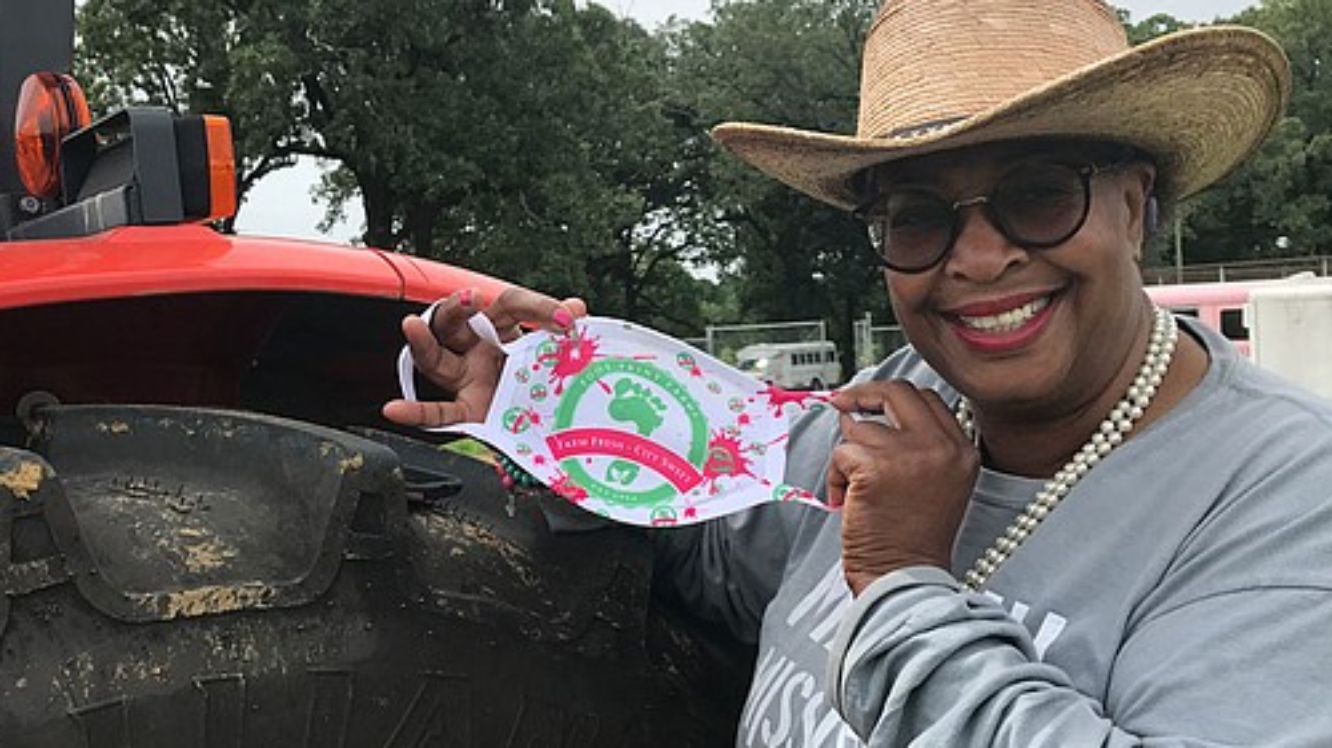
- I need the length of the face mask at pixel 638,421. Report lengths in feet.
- 1 foot
